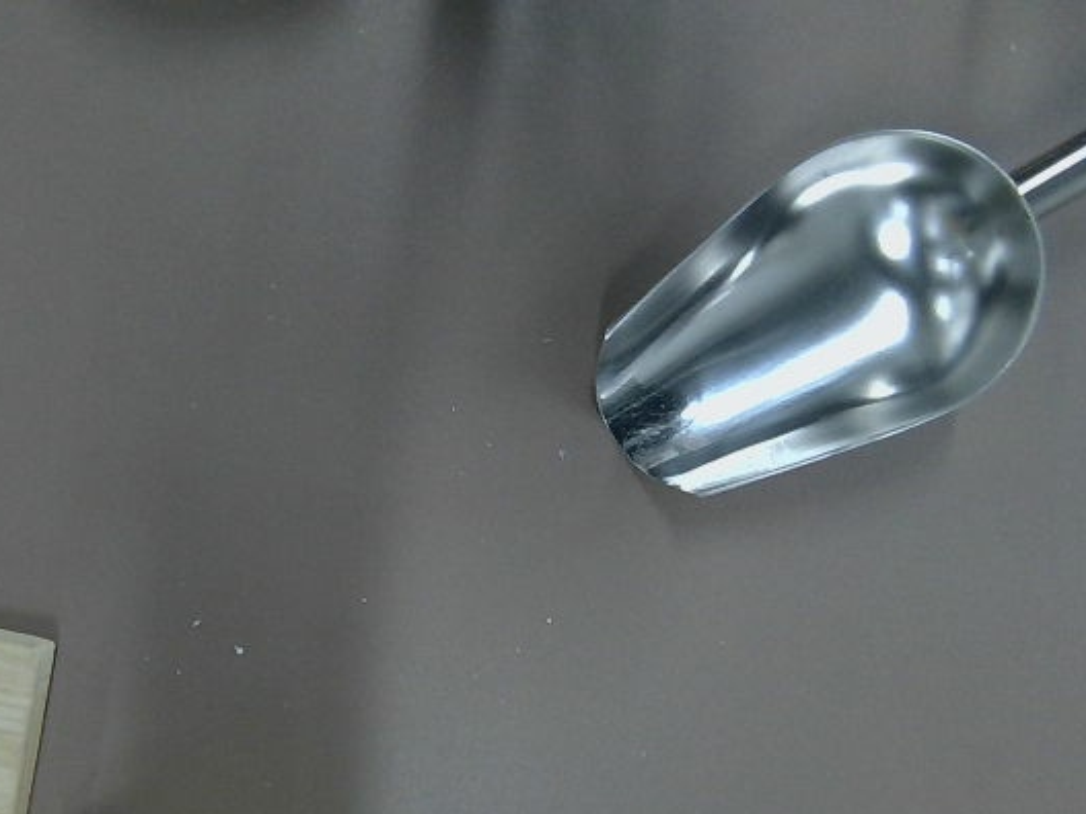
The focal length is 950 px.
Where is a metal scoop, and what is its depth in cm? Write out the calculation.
Position in the image: (864, 299)
Endpoints: (803, 163), (905, 428)
Apparent size = √((905 - 803)² + (428 - 163)²) = 284 px
True size ≈ 9.6 cm
Distance = focal length · true size / apparent size = 950 · 9.6 / 284 = 32.1 cm
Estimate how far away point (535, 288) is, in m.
0.359
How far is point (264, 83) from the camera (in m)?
0.363
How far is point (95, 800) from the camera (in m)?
0.367
